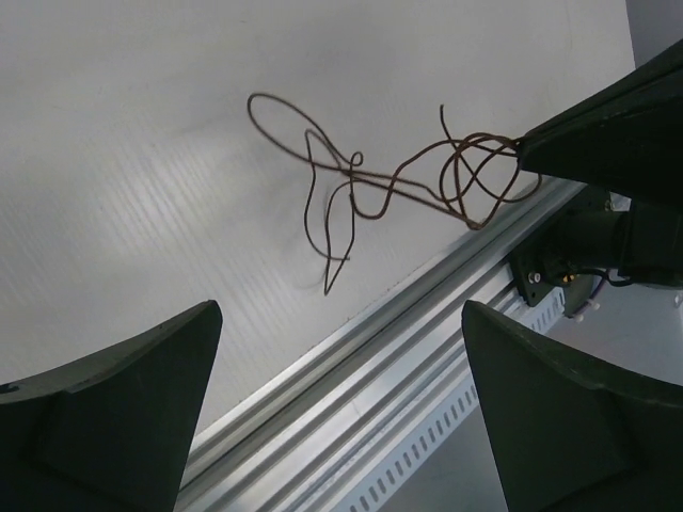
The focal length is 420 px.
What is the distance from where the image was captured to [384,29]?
0.324 metres

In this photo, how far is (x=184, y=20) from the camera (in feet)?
0.833

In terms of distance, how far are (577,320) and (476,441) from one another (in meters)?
0.205

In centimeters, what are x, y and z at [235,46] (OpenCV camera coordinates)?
(-6.0, -14.3, 27.1)

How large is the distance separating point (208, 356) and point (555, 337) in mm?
476

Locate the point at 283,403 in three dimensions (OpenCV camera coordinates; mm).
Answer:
(-34, 105, 317)

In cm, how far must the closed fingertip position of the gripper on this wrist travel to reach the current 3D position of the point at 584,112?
12.9

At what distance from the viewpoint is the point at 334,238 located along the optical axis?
322mm

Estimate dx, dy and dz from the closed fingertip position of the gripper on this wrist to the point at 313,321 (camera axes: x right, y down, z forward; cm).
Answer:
(-1.0, 2.6, 17.1)

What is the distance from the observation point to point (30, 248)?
22.7 centimetres

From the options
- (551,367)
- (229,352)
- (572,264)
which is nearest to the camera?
(551,367)

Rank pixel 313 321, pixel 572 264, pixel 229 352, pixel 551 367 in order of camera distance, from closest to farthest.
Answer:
pixel 551 367 < pixel 229 352 < pixel 313 321 < pixel 572 264

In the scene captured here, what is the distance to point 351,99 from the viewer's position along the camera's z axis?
1.038 feet

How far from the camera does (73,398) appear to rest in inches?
2.79

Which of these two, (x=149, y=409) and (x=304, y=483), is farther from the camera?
(x=304, y=483)

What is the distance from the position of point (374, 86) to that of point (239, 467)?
0.305m

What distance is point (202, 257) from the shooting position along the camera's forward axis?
0.273m

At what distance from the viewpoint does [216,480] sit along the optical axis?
0.295 m

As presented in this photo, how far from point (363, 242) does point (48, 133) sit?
21.6cm

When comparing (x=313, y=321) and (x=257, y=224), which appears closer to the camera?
(x=257, y=224)

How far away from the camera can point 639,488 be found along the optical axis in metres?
0.061

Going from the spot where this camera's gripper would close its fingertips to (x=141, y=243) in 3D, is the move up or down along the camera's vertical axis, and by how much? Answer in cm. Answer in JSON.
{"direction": "up", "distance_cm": 3.0}

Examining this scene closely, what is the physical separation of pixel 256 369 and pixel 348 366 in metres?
0.081

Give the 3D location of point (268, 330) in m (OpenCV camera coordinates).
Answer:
(-0.043, 0.047, 0.302)

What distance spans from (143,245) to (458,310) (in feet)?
0.934

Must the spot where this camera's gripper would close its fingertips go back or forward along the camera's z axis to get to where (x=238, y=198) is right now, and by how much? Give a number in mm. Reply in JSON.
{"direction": "forward", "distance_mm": 132}

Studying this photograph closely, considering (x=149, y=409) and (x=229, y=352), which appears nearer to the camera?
(x=149, y=409)
